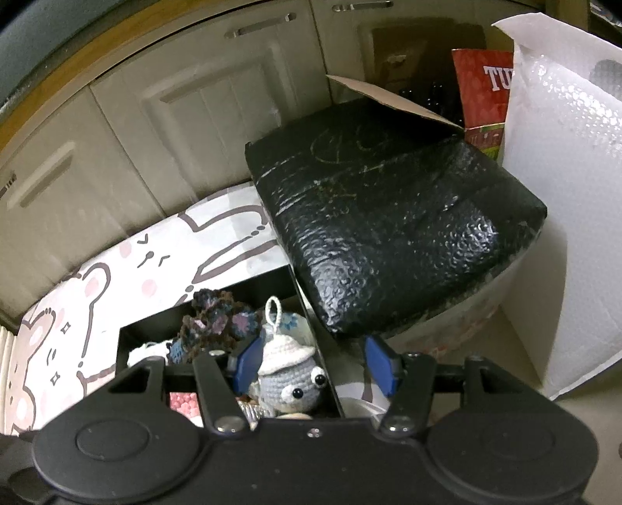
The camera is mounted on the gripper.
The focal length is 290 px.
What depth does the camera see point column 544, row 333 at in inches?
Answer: approximately 12.0 in
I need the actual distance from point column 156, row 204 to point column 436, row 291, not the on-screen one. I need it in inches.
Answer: approximately 18.5 in
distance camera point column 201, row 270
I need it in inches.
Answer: approximately 14.7 in
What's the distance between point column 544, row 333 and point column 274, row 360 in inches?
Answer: approximately 14.3 in
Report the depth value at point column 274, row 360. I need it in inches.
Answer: approximately 7.5 in
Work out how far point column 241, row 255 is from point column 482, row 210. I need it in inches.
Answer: approximately 11.5 in
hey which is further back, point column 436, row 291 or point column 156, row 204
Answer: point column 156, row 204
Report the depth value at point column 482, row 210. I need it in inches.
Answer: approximately 8.9 in
